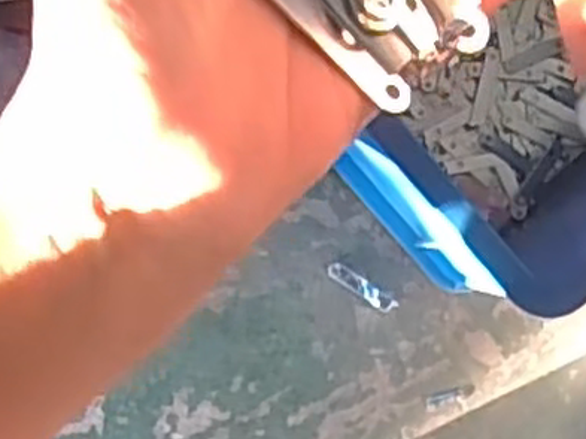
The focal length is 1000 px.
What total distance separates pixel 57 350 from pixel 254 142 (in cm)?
5.5

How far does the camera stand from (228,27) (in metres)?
0.199

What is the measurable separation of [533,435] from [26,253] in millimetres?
556

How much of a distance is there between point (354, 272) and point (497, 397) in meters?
0.134

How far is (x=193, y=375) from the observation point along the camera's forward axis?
67.3 centimetres

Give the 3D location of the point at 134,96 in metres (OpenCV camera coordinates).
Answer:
(-0.029, -0.022, 0.187)

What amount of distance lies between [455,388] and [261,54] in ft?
1.699

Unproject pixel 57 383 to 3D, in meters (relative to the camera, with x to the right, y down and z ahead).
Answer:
(-0.046, 0.032, 0.198)

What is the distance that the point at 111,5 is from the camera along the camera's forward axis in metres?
0.186

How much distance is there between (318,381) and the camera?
67.7 cm

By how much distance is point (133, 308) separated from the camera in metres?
0.200

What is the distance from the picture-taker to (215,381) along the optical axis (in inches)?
26.52

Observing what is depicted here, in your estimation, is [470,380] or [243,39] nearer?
[243,39]

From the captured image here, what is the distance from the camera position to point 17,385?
0.194m

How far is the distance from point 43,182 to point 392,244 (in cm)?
50.8

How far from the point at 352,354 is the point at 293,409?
56mm

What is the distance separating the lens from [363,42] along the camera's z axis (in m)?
0.210

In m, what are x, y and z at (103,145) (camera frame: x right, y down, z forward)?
(-0.035, -0.013, 0.189)

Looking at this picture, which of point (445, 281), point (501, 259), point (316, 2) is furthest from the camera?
point (445, 281)

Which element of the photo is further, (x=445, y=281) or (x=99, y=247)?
(x=445, y=281)

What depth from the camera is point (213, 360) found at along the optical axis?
0.673 meters

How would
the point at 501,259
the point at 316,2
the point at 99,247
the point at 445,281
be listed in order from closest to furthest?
1. the point at 99,247
2. the point at 316,2
3. the point at 501,259
4. the point at 445,281

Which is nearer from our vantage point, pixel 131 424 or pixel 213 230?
pixel 213 230
